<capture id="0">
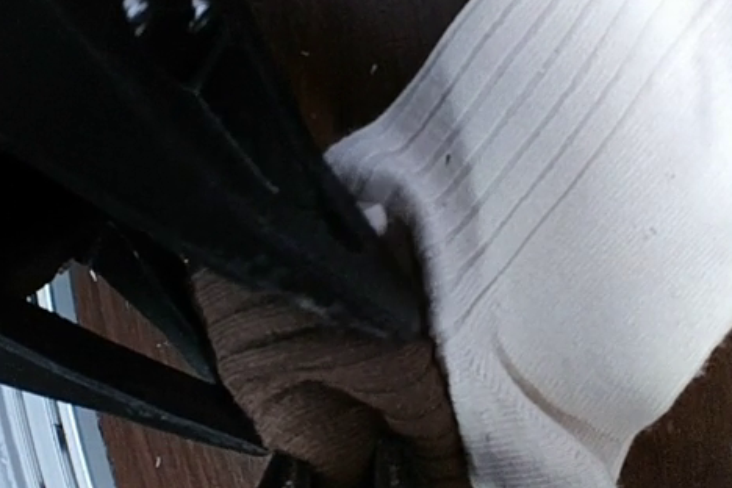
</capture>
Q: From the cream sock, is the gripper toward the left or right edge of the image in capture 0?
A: left
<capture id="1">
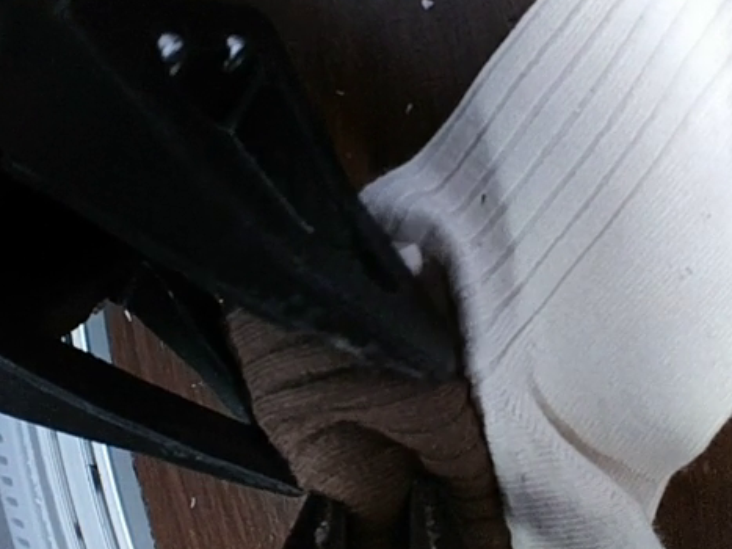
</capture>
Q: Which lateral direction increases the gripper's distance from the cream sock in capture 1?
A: left
